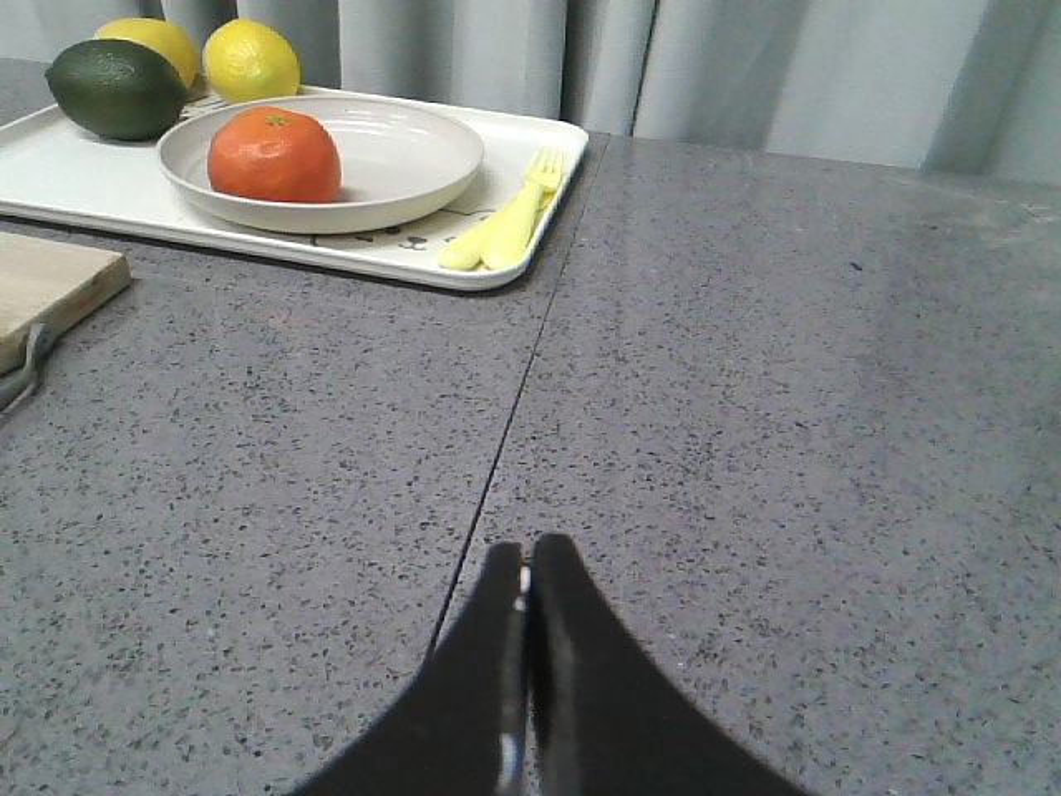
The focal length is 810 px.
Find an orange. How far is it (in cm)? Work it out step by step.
Position in the image: (274, 153)
Endpoints: (209, 154), (337, 154)
Apparent size = 337 - 209 = 128 px
Physical size ≈ 6.8 cm
Depth = focal length · physical size / apparent size = 810 · 6.8 / 128 = 43.0 cm
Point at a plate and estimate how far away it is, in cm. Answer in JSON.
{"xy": [410, 158], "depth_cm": 58.3}
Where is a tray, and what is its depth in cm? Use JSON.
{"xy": [63, 174], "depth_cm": 52.4}
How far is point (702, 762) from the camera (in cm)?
6.4
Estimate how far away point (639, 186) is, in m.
0.581
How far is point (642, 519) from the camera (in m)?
0.306
